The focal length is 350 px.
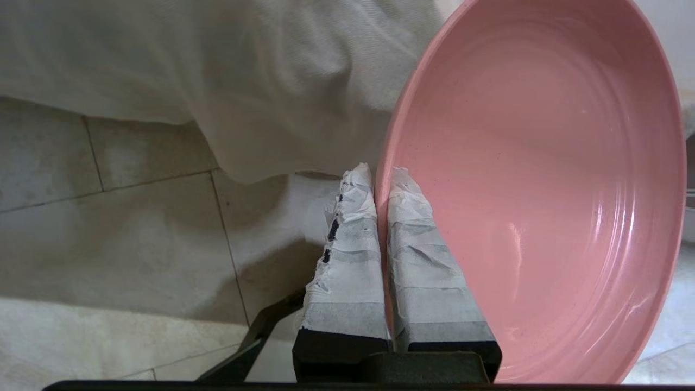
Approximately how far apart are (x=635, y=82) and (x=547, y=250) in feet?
0.305

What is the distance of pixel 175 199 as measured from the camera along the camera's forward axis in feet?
2.119

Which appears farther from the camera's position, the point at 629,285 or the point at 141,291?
the point at 141,291

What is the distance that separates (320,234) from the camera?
710 mm

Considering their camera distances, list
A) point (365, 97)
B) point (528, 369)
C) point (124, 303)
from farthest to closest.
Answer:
point (124, 303), point (365, 97), point (528, 369)

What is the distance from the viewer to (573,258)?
0.188 metres

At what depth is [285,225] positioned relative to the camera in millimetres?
693

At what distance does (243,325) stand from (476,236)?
61.8 centimetres

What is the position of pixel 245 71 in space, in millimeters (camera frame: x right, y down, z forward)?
(-64, -79, 218)

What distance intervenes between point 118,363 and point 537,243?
743 mm

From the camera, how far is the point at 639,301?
18.0 centimetres

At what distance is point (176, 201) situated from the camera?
25.45 inches

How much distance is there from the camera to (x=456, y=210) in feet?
0.548

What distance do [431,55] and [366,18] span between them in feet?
0.324

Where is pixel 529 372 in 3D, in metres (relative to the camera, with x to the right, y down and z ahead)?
(0.088, 0.085, 0.171)

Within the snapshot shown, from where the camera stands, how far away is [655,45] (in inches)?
6.26

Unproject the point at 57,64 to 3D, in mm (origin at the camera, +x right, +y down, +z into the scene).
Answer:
(-176, -81, 212)

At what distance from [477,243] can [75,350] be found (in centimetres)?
75.3

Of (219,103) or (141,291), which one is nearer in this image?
(219,103)

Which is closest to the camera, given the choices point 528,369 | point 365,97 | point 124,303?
point 528,369

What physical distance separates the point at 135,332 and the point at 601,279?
72.3 centimetres

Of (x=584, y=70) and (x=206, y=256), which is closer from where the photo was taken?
(x=584, y=70)

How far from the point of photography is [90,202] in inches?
24.27
